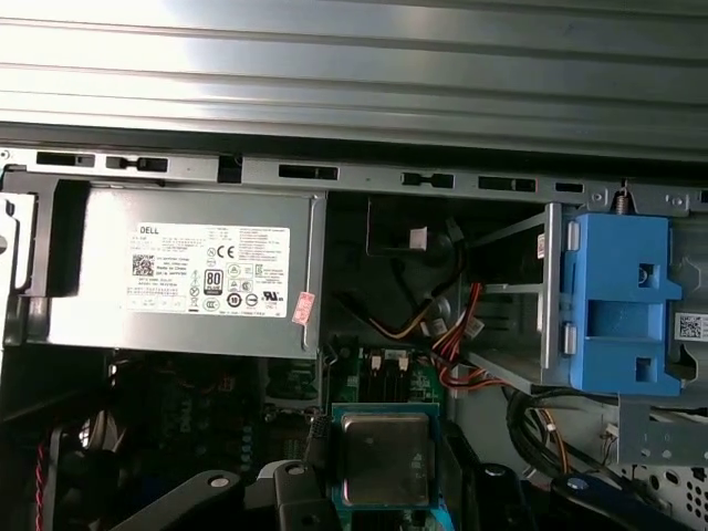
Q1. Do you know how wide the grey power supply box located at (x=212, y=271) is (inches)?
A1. roughly 3.0 in

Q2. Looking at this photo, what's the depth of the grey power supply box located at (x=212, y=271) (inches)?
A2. The grey power supply box located at (x=212, y=271) sits about 8.1 in away.

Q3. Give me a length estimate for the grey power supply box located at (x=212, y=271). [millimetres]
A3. Around 114 mm, longest side.

